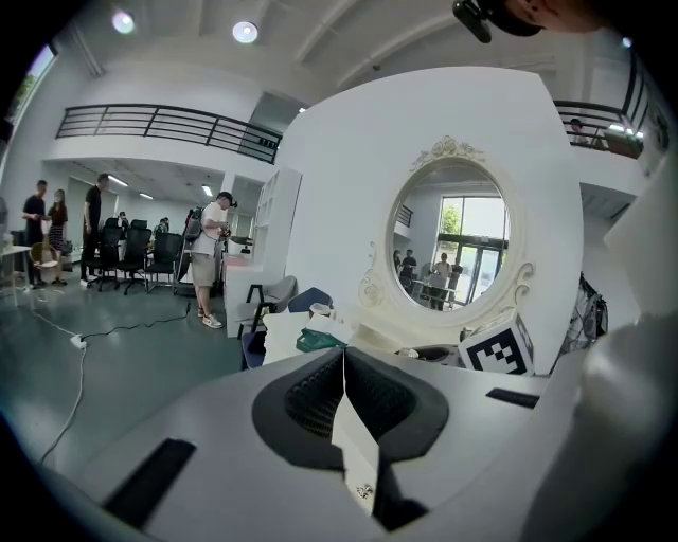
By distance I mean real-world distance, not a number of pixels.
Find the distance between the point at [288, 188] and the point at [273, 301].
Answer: 3.8 feet
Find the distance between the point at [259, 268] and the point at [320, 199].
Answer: 3.1 feet
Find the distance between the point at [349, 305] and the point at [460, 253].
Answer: 1.7 feet
